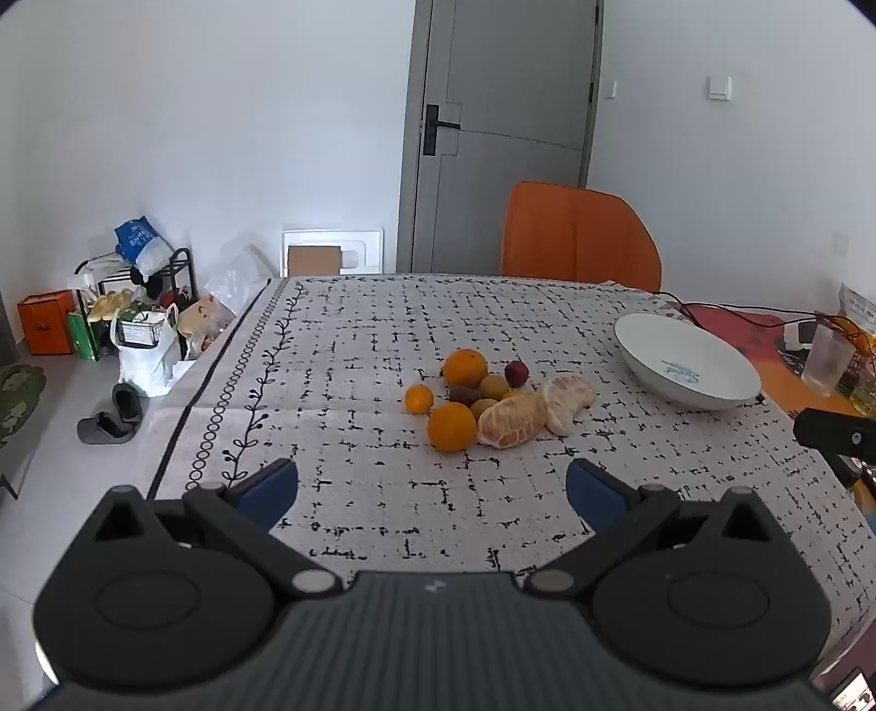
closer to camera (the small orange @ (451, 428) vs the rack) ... the small orange
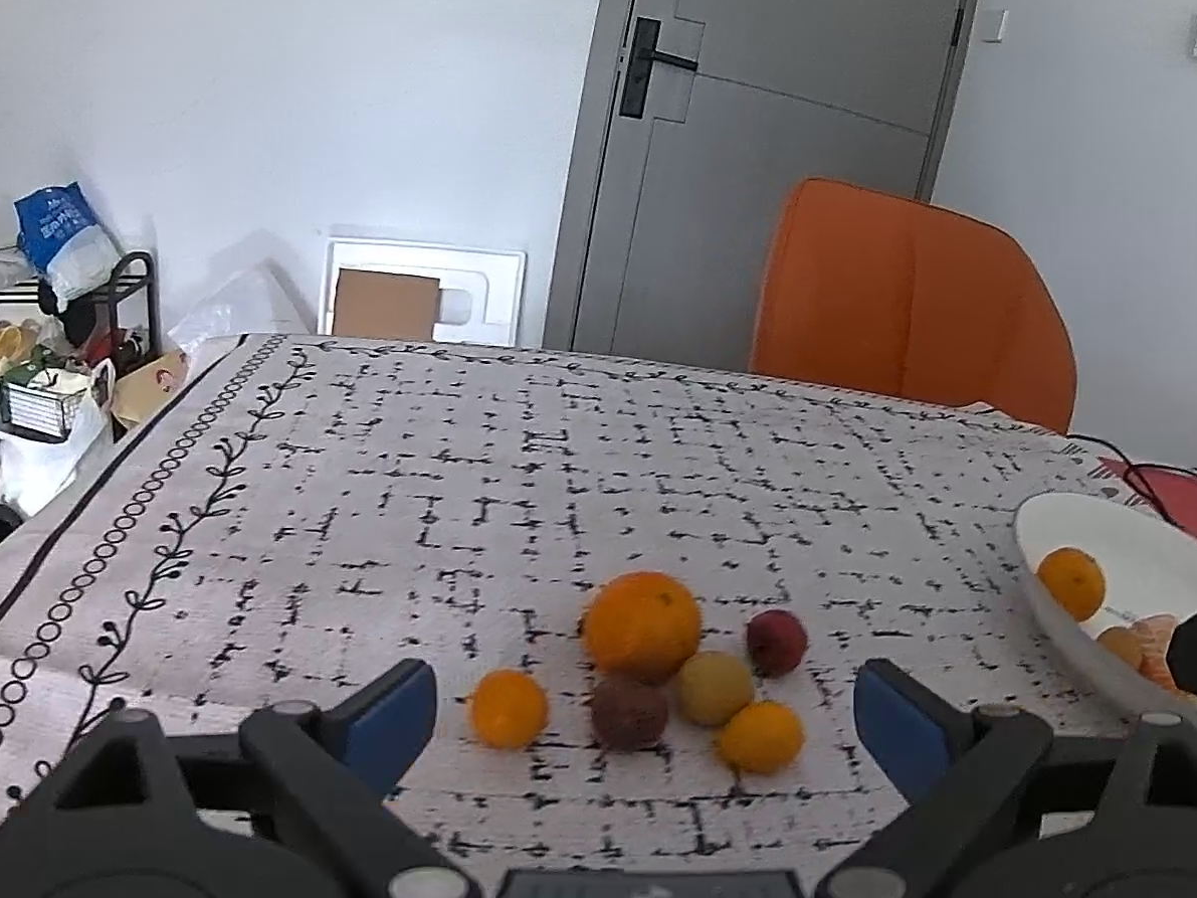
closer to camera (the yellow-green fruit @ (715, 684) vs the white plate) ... the yellow-green fruit
